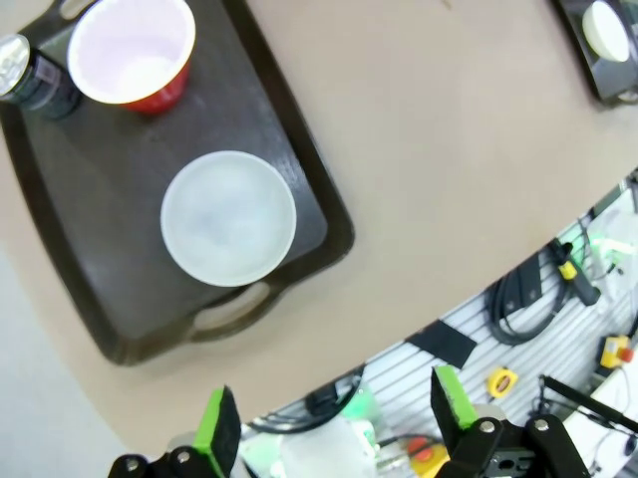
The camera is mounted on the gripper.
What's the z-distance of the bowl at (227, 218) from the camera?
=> 0.318 meters.
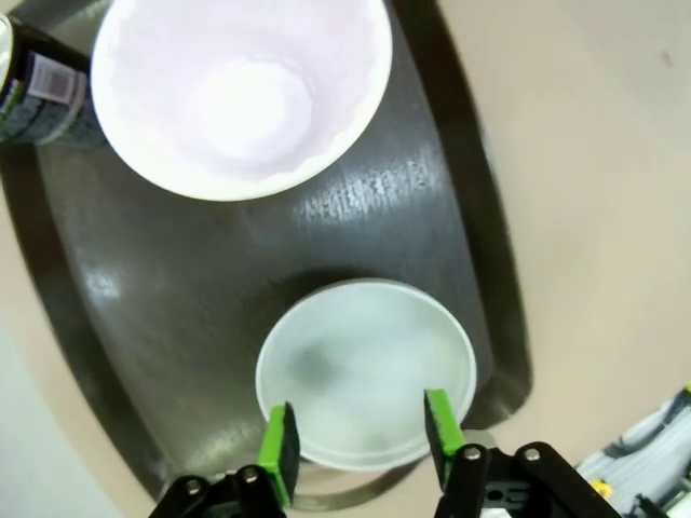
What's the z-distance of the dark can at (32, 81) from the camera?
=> 0.100 meters.
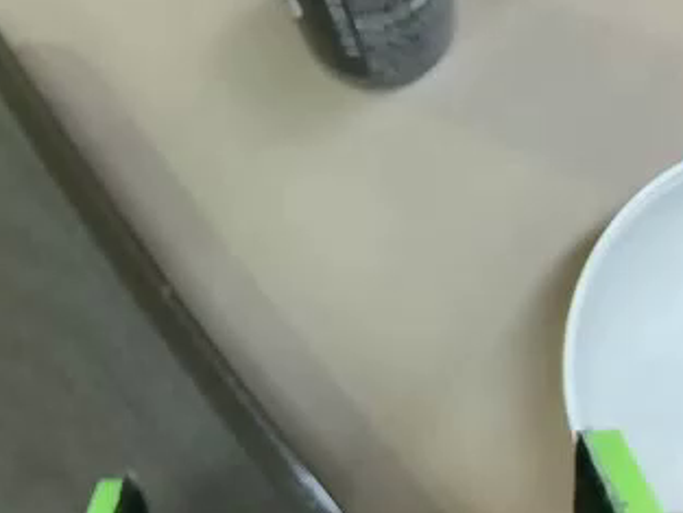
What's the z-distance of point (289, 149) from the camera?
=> 0.247 meters.
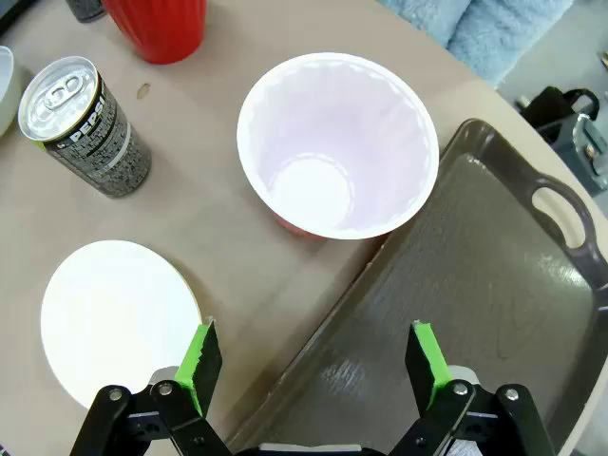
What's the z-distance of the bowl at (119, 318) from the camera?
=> 0.181 meters.
